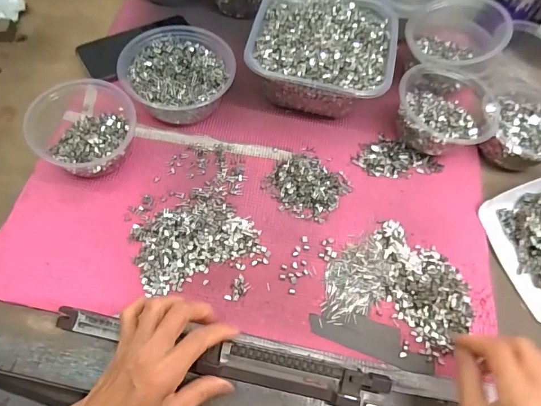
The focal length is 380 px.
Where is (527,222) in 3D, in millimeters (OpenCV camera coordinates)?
(289, 22, 447)

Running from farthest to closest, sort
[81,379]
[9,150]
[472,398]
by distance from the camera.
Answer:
[9,150]
[81,379]
[472,398]

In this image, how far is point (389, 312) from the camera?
0.39 m

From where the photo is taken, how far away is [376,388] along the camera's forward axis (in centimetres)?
35.3

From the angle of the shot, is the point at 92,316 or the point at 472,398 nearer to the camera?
the point at 472,398

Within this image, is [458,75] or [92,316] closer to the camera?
[92,316]

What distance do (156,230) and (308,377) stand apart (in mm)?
210

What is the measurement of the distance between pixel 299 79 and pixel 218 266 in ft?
0.74

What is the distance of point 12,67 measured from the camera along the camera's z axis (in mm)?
509

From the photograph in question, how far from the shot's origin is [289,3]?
504 mm

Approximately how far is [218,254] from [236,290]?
4.3cm

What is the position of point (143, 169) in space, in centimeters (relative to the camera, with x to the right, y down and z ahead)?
(-14.9, -4.0, 44.0)

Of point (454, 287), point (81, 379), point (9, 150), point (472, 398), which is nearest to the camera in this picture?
point (472, 398)

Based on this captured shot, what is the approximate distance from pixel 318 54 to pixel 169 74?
0.18 meters

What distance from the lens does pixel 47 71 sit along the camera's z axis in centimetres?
52.5

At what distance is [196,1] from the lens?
0.60 m

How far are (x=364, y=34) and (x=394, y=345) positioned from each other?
369mm

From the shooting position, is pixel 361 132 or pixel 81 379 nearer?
pixel 81 379

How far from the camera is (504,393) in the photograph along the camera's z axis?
0.914 ft

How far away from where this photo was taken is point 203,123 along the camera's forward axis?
18.83 inches

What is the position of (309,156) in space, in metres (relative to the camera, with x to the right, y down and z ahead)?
(0.047, -0.057, 0.470)

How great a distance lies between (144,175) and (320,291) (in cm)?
23.7

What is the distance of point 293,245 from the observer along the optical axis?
41.4cm
